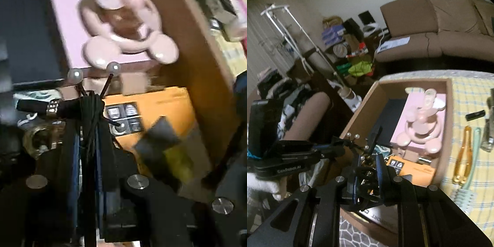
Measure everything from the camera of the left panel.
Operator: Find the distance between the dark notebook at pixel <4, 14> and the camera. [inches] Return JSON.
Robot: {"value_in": 9.2}
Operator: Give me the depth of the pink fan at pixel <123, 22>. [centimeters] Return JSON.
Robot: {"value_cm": 24.2}
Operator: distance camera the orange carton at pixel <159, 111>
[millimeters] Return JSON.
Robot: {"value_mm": 252}
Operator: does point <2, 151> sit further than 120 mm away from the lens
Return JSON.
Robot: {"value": true}
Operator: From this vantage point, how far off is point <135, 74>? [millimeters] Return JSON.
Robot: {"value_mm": 254}
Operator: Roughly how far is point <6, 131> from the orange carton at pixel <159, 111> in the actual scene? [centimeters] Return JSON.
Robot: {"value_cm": 13.5}
